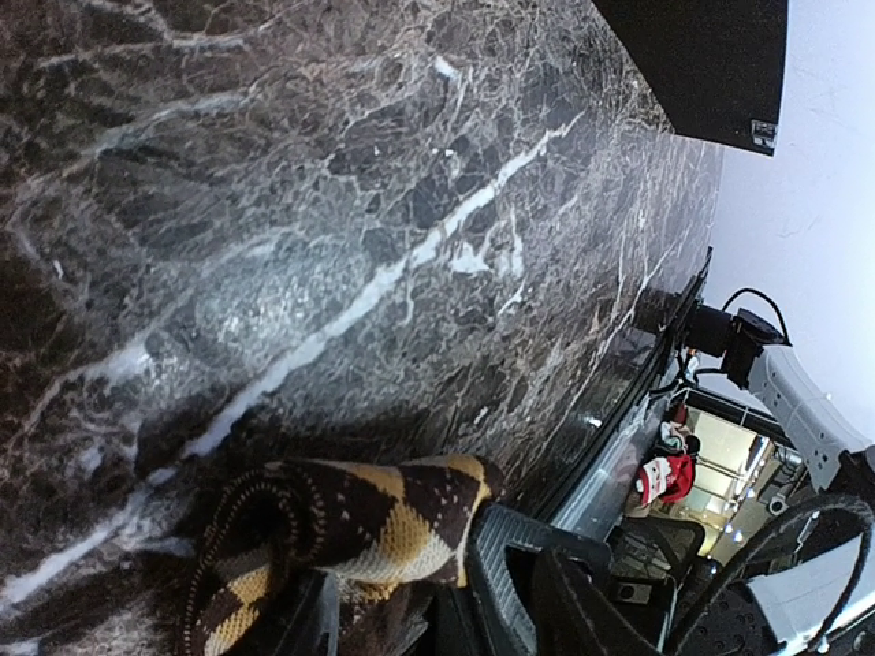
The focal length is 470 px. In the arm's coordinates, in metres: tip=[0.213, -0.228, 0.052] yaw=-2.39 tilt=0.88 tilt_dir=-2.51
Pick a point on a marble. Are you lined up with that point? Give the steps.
Marble: at (350, 228)
Spot straight below the gripper: (410, 560)
Offset right in the picture ≈ 0.021 m (measured parallel to the ground, though from here the point appears left of the landing spot)
Offset up in the picture ≈ 0.064 m
Picture right, in the arm's axes = (cos(yaw), sin(yaw)) = (cos(-2.39), sin(-2.39)) = (-0.731, -0.683)
Picture up, in the arm's axes = (-sin(yaw), cos(yaw)) = (0.683, -0.731)
Move = offset right * picture right + offset up * picture up = 0.021 * (-0.731, -0.683) + 0.064 * (0.683, -0.731) = (0.028, -0.061) m
Target = tip + move = (0.213, -0.228) + (0.028, -0.061) = (0.241, -0.289) m
Distance to move = sqrt(0.028^2 + (-0.061)^2) = 0.067 m
Lined up (within 0.02 m)? 0.067 >= 0.02, so no
